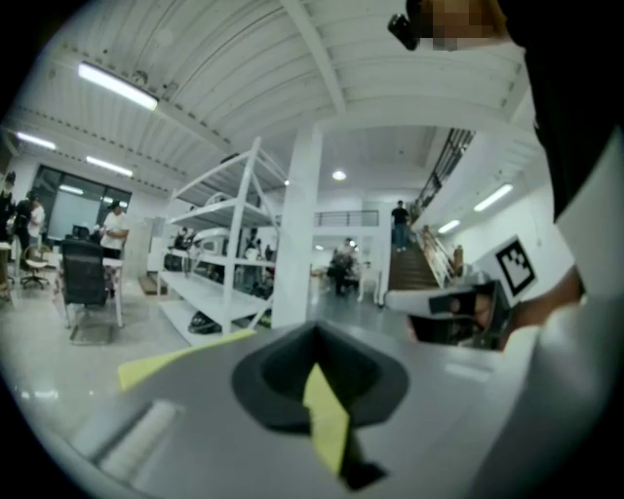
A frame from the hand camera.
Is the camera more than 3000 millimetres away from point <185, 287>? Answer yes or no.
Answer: No.
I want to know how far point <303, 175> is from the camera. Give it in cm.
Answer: Roughly 129.2 centimetres.
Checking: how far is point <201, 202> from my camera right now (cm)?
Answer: Point <201, 202> sits about 202.8 centimetres away.
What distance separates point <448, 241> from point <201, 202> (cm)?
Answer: About 711.5 centimetres, straight-line.
